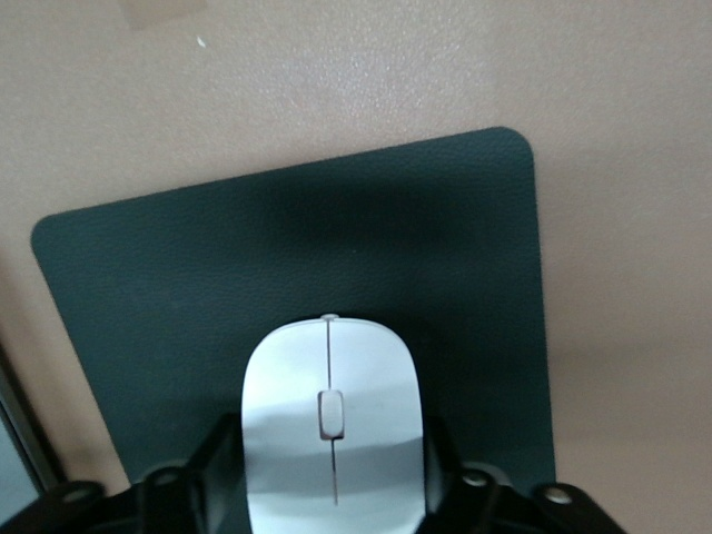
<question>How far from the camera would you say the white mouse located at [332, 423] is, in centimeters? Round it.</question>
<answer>About 14 centimeters.</answer>
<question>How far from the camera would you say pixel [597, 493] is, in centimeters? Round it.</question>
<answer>About 16 centimeters.</answer>
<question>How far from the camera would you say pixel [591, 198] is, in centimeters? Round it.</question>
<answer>About 13 centimeters.</answer>
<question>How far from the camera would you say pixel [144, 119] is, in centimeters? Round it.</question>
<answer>About 13 centimeters.</answer>
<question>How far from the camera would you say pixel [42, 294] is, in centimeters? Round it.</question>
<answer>About 15 centimeters.</answer>
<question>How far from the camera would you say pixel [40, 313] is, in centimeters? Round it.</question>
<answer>About 15 centimeters.</answer>
